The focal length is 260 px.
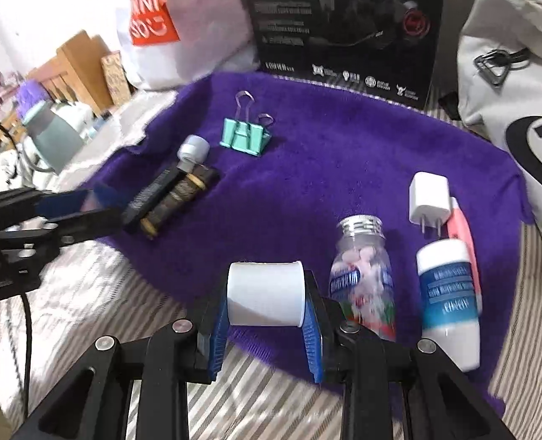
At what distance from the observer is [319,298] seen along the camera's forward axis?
94mm

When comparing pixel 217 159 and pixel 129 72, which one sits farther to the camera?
pixel 129 72

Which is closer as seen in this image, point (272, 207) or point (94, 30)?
point (272, 207)

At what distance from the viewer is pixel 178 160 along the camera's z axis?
23.6 centimetres

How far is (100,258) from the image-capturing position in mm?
206

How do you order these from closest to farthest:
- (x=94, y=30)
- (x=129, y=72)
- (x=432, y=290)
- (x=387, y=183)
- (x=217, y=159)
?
(x=432, y=290) → (x=387, y=183) → (x=217, y=159) → (x=129, y=72) → (x=94, y=30)

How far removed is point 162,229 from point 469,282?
21.8 centimetres

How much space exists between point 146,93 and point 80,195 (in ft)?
0.91

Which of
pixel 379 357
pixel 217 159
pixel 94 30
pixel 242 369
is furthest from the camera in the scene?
pixel 94 30

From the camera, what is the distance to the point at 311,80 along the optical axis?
10.88 inches

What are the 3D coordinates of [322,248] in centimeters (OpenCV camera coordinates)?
(3.5, 1.9, 17.1)

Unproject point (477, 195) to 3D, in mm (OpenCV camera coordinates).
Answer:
(167, -18, 159)

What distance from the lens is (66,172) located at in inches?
11.77

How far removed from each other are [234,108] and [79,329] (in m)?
0.27

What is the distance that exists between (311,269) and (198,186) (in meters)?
0.11

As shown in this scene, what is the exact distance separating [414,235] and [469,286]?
0.200ft

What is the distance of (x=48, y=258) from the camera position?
0.317 ft

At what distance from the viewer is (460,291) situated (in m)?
0.11

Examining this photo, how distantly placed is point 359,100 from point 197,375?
0.731ft

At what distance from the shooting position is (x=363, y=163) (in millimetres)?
200

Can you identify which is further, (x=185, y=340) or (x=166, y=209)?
(x=166, y=209)

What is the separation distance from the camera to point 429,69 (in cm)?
18.4

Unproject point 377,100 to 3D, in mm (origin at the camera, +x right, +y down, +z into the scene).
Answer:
(92, -101, 191)
